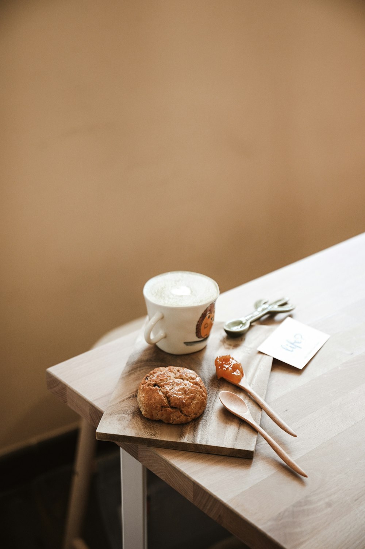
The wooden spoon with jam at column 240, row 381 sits 779mm from the camera.
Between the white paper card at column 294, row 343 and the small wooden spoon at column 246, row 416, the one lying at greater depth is the white paper card.
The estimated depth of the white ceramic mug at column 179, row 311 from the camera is 801mm.
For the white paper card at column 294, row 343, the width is 64mm.
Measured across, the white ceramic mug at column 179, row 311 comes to 80mm.
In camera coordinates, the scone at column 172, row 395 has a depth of 731mm.
